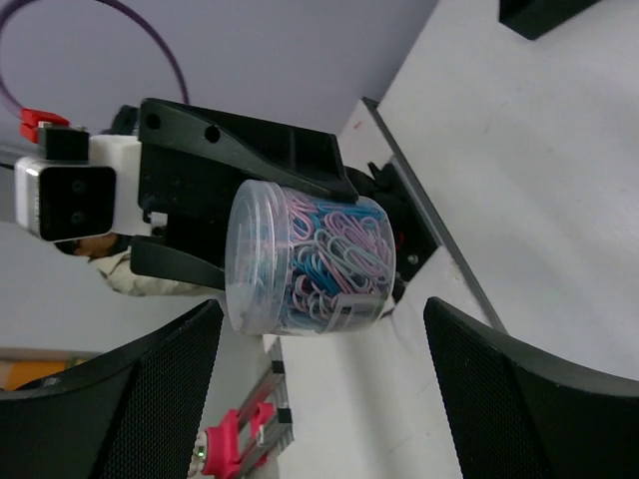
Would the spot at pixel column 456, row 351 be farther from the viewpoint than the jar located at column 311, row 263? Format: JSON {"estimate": false}
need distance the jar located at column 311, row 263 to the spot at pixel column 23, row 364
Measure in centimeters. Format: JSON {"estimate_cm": 198.2}
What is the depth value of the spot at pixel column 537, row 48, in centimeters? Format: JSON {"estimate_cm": 42.3}
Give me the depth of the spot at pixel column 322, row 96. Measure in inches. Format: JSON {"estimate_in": 28.9}
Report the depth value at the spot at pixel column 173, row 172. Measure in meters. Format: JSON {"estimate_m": 0.212}
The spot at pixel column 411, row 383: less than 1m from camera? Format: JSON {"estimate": true}
